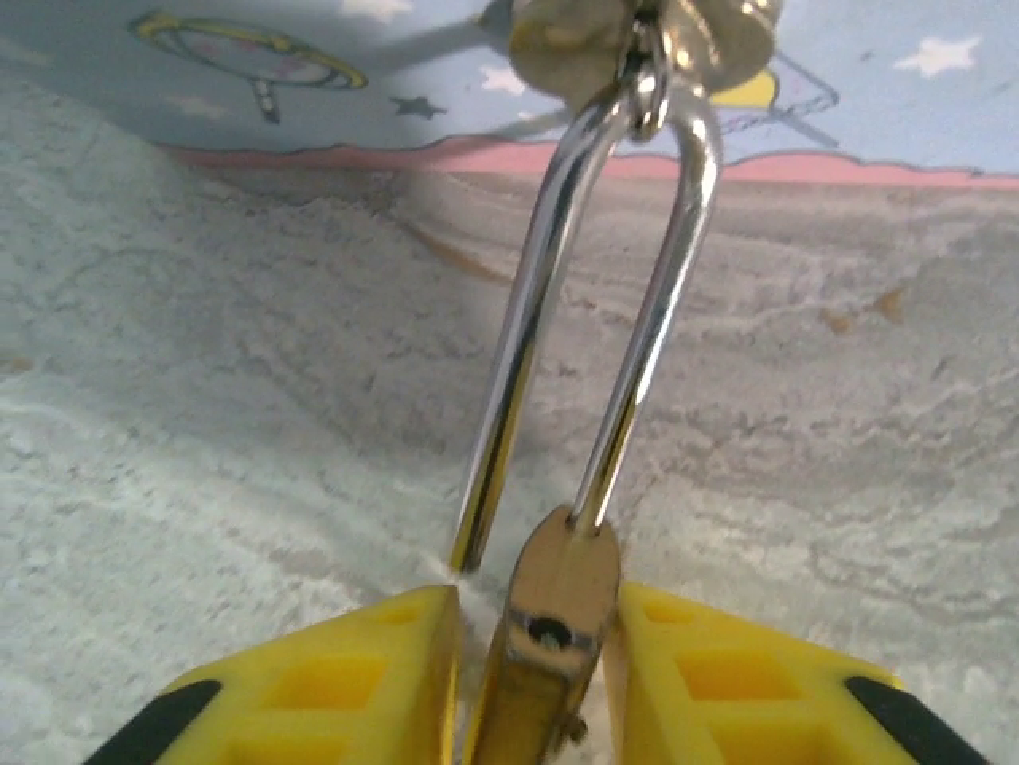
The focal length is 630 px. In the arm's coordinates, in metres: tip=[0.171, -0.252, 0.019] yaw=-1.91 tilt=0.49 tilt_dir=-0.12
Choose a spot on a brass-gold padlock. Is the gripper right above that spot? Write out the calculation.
Brass-gold padlock: pixel (553, 614)
Where the gripper would land: (526, 618)
Gap right in the image ≈ 0.005 m
Gap up in the image ≈ 0.005 m
Image right, in the arm's axes = (cos(yaw), sin(yaw)) = (cos(-1.91), sin(-1.91)) = (-0.333, -0.943)
Image up, in the arm's axes = (-sin(yaw), cos(yaw)) = (0.943, -0.333)
Move = gap right × image right + gap up × image up = 0.005 × (-0.333, -0.943) + 0.005 × (0.943, -0.333) = (0.003, -0.006) m
Target = tip + move = (0.171, -0.252) + (0.003, -0.006) = (0.174, -0.258) m
Length of the move = √(0.003² + (-0.006)²) = 0.007 m
Lined up (within 0.02 m)? 0.007 < 0.02, so yes
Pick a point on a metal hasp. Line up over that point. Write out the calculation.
Metal hasp: pixel (701, 29)
Where the gripper would land: (526, 618)
Gap right in the image ≈ 0.022 m
Gap up in the image ≈ 0.069 m
Image right, in the arm's axes = (cos(yaw), sin(yaw)) = (cos(-1.91), sin(-1.91)) = (-0.333, -0.943)
Image up, in the arm's axes = (-sin(yaw), cos(yaw)) = (0.943, -0.333)
Move = gap right × image right + gap up × image up = 0.022 × (-0.333, -0.943) + 0.069 × (0.943, -0.333) = (0.058, -0.044) m
Target = tip + move = (0.171, -0.252) + (0.058, -0.044) = (0.229, -0.296) m
Length of the move = √(0.058² + (-0.044)²) = 0.073 m
Lined up before the move (within 0.02 m)? 0.073 ≥ 0.02, so no
